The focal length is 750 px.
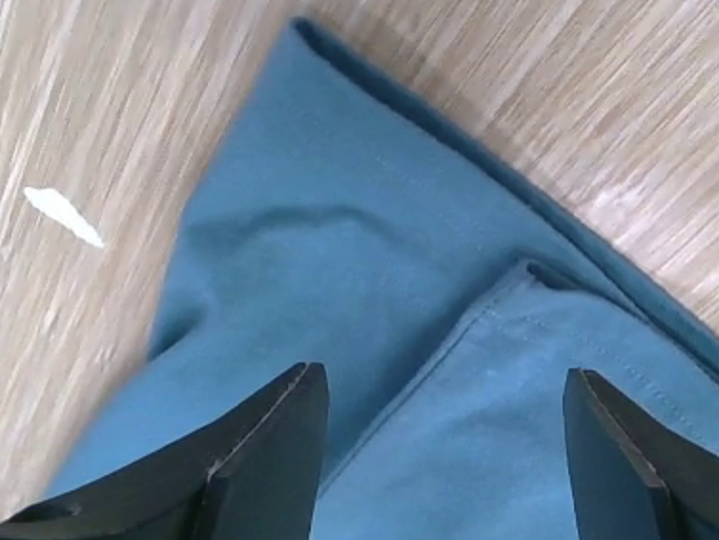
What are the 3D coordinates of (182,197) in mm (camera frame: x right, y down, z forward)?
(-54, -22, 241)

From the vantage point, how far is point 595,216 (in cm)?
20.0

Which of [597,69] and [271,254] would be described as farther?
[271,254]

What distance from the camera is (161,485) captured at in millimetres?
85

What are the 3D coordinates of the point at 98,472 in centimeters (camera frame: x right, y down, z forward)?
(-10.7, 8.4, 32.2)

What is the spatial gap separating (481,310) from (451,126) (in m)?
0.058

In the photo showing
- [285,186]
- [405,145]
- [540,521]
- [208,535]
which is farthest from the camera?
[540,521]

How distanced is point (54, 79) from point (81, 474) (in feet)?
0.568

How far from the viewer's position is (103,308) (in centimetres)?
27.8

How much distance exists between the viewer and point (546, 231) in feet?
0.652

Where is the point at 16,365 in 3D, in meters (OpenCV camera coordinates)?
(-0.134, 0.038, 0.310)

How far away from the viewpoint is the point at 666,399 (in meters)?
0.223

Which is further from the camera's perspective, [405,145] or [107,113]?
[107,113]

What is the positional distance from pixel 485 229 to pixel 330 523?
0.155m

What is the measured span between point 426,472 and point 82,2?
7.34 inches

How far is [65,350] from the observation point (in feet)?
0.971

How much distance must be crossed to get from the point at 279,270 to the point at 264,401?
4.90 inches

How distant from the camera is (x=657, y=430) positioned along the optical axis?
9.8cm

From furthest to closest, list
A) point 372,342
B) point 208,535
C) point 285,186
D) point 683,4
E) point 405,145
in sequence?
point 372,342 → point 285,186 → point 405,145 → point 683,4 → point 208,535

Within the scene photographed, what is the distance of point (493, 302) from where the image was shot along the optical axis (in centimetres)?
22.2

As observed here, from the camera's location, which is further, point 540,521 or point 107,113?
point 540,521

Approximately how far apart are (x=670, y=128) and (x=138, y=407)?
217 mm

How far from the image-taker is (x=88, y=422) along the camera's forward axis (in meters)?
0.316
